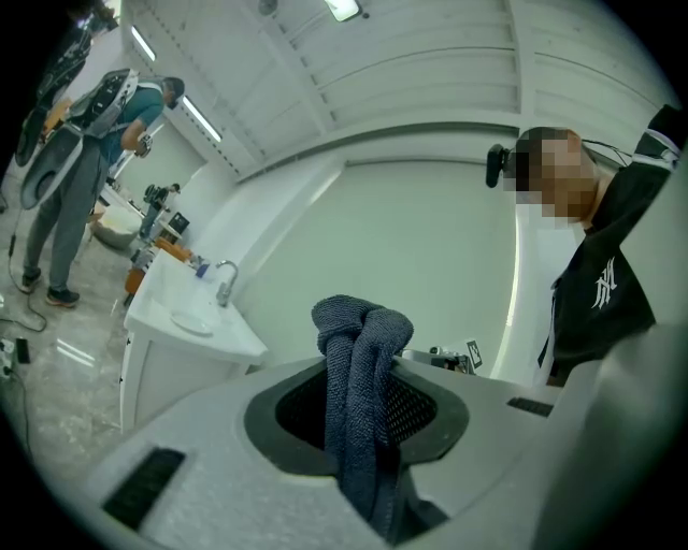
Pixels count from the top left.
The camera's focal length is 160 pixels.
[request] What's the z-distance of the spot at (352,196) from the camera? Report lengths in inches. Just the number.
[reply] 52.5
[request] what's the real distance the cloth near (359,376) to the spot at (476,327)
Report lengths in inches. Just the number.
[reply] 27.4
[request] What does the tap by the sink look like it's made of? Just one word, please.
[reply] Metal
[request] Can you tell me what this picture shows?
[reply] It is a fisheye view of a bright white room where a gripper is in front of a dark blue-grey cloth, with a white sink, a person in a black top on the right and another person standing on the left.
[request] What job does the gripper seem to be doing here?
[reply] It seems to be handling a folded dark cloth.
